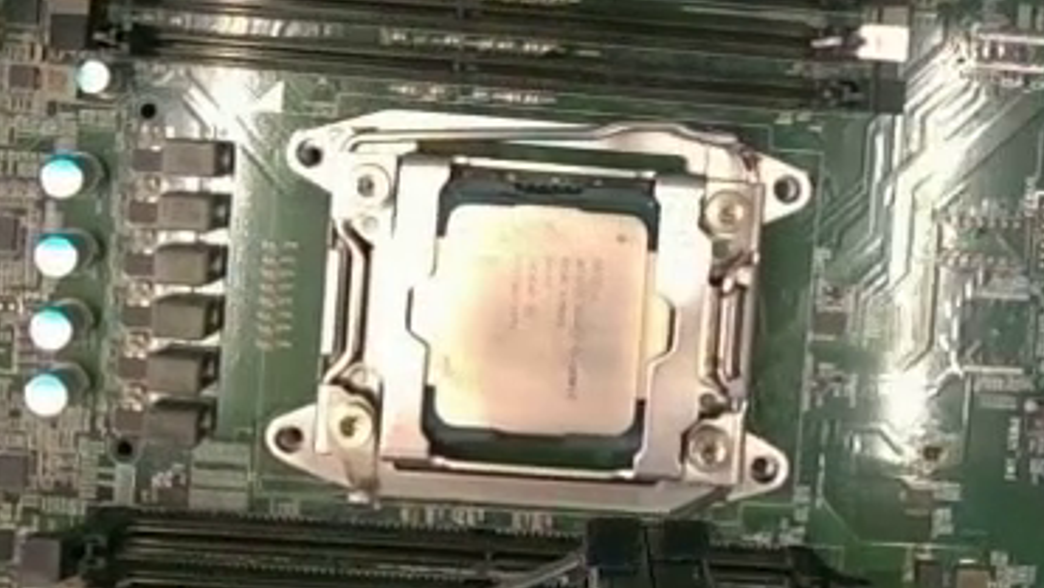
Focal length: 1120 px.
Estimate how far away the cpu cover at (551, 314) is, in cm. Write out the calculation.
Real size ≈ 8.2 cm
Opposite edges: (326, 303), (753, 325)
Apparent size = √((753 − 326)² + (325 − 303)²) = 428 px
Distance = focal length × real size / apparent size = 1120 × 8.2 / 428 = 21.5 cm
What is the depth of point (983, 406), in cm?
22.6
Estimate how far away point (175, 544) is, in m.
0.214
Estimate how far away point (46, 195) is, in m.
0.215
